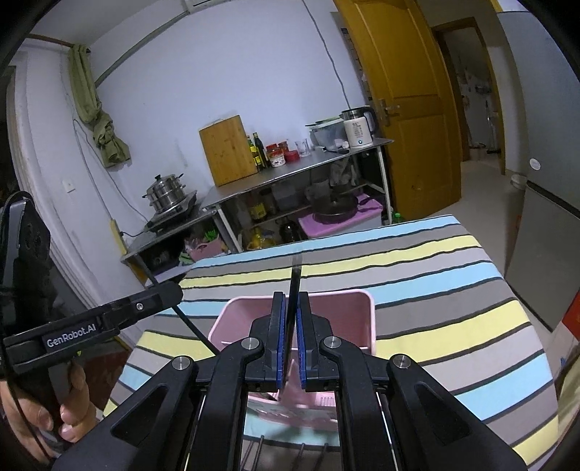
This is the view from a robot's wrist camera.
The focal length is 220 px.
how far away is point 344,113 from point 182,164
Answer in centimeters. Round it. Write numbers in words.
One hundred fourteen centimetres.

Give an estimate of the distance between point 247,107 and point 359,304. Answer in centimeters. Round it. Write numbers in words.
One hundred fifty-five centimetres.

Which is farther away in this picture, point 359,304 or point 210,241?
Point 210,241.

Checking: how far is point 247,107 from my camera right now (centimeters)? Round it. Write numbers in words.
One hundred thirty-two centimetres.

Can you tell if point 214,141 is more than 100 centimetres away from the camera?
Yes.

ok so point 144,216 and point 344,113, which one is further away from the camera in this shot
Point 144,216.

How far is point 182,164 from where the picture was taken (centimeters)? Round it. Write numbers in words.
One hundred forty-one centimetres.

